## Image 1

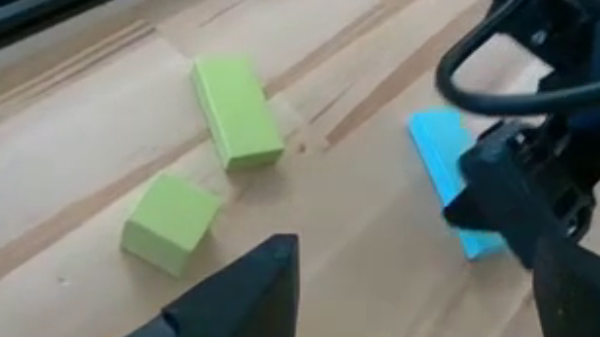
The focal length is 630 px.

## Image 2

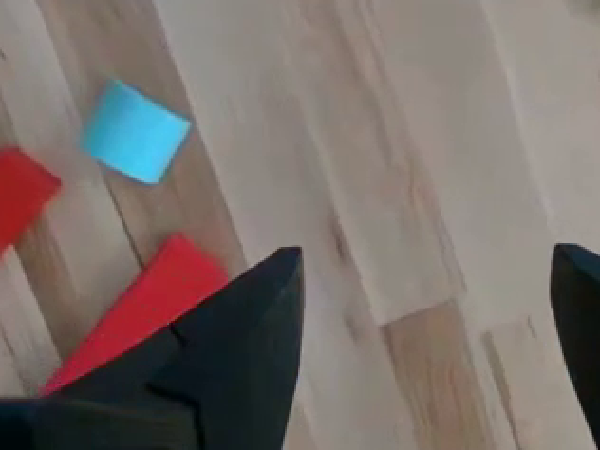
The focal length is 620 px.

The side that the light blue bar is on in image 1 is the right.
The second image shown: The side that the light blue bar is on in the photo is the left.
